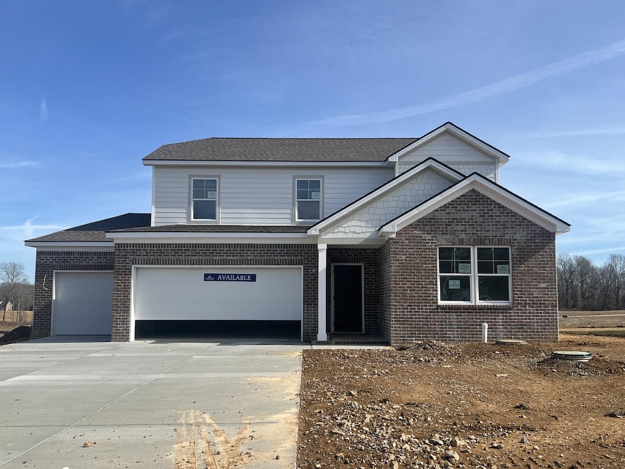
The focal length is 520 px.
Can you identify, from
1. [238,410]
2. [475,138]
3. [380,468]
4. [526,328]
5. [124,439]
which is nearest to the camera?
[380,468]

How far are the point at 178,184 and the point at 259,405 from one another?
11.4 metres

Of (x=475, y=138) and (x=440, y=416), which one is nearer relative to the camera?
(x=440, y=416)

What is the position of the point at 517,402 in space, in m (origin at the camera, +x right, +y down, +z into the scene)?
(3.02, 2.47, 7.72)

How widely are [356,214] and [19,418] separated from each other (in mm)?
10313

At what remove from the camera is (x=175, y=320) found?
17922 millimetres

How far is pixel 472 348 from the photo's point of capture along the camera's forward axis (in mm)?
13156

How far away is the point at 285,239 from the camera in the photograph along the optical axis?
1623cm

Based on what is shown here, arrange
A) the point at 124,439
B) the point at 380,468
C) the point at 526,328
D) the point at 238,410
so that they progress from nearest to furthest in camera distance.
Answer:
the point at 380,468 → the point at 124,439 → the point at 238,410 → the point at 526,328

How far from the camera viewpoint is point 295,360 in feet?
39.5

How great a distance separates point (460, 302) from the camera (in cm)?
1426

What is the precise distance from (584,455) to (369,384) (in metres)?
4.17

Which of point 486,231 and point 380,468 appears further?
point 486,231

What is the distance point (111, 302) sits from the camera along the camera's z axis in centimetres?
1809

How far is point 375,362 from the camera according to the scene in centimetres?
1161

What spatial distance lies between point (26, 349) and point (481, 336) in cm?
1253

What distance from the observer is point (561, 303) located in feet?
181

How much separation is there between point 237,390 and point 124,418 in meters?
2.15

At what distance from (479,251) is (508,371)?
4.75m

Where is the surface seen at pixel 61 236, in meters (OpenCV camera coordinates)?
(-8.53, 0.07, 17.81)

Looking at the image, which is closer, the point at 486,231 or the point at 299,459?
the point at 299,459

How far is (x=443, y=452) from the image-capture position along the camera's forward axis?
17.6 feet

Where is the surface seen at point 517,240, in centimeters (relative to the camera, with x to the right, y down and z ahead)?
(560, 16, 1434)
